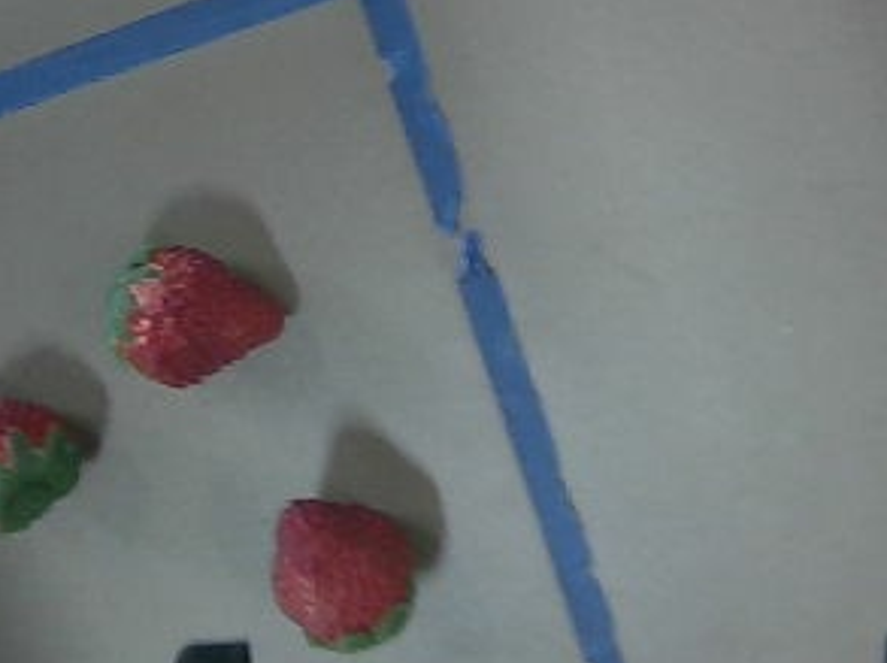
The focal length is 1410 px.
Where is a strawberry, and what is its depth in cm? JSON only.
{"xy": [343, 567], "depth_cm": 31.0}
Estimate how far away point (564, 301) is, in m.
0.310
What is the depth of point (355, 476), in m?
0.333
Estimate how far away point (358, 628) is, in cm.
31.2
